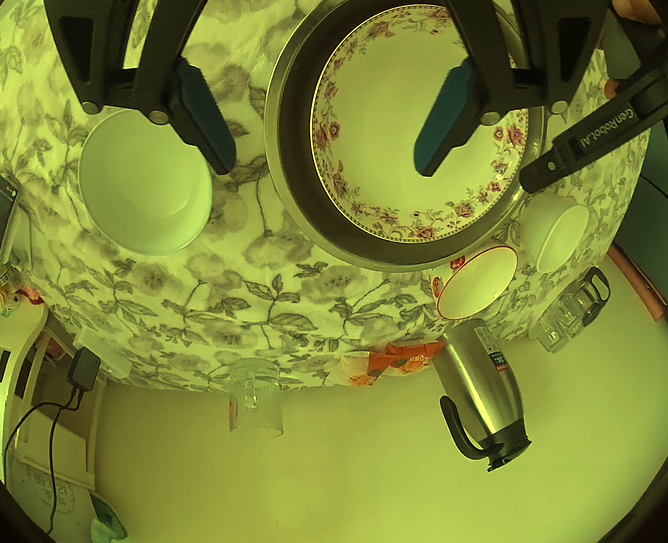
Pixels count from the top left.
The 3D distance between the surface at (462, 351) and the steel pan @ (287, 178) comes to 41 cm.
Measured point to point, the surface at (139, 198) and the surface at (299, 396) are 47 cm apart.
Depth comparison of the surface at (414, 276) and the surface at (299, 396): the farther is the surface at (299, 396).
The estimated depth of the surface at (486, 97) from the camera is 6 cm.
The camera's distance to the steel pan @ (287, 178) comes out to 15 cm.
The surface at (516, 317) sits 50 cm from the camera.
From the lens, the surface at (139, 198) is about 17 cm away.
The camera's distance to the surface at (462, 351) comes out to 41 cm.
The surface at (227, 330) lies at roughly 33 cm from the camera.
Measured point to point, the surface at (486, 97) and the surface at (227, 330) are 35 cm apart.
